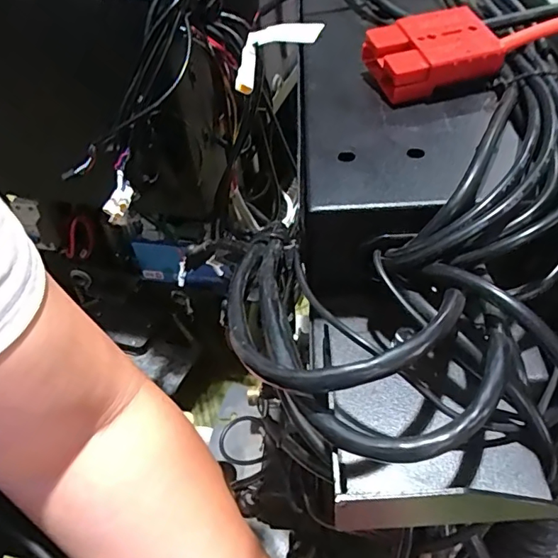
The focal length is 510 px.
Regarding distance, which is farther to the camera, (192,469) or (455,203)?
(192,469)

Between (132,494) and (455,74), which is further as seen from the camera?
(132,494)

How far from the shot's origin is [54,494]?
0.829ft

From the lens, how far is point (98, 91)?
525 millimetres

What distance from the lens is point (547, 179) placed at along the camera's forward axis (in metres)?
0.147

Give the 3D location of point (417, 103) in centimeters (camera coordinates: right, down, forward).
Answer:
(5.4, -6.8, 19.4)

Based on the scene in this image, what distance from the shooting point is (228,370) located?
0.796 metres

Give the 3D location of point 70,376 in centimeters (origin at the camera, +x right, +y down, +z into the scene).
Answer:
(-9.3, 4.4, 23.4)

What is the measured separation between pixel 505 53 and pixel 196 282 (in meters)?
0.565

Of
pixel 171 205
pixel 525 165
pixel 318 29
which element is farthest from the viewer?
pixel 171 205

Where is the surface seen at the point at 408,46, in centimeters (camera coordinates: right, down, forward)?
(5.0, -8.9, 19.3)

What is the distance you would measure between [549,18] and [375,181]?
0.108 metres

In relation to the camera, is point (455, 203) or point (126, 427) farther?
point (126, 427)

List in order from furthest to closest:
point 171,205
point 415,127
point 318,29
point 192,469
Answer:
point 171,205 > point 192,469 > point 318,29 > point 415,127

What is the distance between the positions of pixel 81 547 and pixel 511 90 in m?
0.286

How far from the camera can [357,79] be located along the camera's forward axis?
216 mm

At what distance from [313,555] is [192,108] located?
433 millimetres

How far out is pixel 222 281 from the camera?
0.683 meters

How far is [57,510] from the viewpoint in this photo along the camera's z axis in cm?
25.5

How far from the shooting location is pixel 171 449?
0.881 feet

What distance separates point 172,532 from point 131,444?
4.8 cm

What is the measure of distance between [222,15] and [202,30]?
0.025 metres

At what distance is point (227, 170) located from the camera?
582 millimetres
